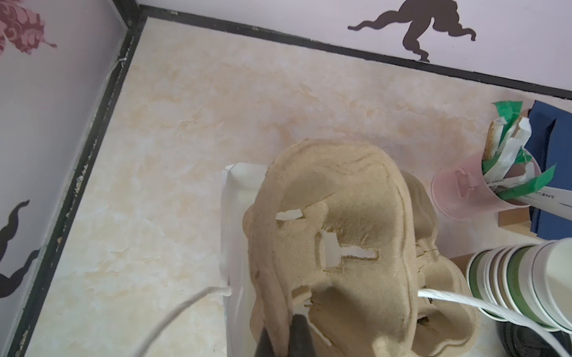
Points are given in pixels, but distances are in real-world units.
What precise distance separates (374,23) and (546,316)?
0.512 meters

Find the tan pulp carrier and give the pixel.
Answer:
(341, 212)

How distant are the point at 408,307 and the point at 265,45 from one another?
1.734ft

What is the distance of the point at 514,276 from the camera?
0.977ft

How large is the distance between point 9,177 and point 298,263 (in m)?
0.472

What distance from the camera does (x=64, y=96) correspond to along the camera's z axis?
444 mm

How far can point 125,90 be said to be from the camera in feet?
1.592

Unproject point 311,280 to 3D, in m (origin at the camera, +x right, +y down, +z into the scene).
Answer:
(0.014, 0.051, 0.142)

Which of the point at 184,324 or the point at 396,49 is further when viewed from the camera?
the point at 396,49

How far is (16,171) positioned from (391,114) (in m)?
0.634

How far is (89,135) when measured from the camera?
49.6 centimetres

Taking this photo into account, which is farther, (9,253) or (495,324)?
(495,324)

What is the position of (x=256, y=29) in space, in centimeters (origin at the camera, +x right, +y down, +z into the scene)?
(-6.4, -29.4, 56.4)

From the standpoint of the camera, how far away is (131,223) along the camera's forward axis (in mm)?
421

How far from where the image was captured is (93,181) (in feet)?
1.421

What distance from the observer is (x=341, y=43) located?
0.588 meters

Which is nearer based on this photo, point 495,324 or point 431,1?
point 495,324

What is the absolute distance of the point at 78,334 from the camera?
370 millimetres
